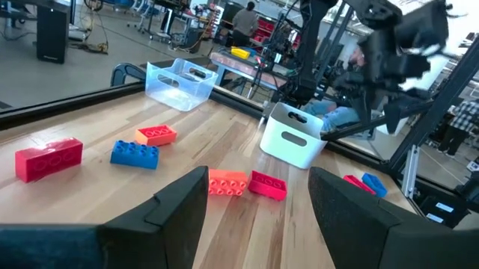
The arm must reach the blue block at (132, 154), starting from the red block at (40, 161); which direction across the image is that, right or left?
Right.
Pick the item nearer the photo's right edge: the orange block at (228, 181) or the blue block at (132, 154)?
The orange block.
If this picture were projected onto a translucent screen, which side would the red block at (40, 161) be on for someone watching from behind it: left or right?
Right.
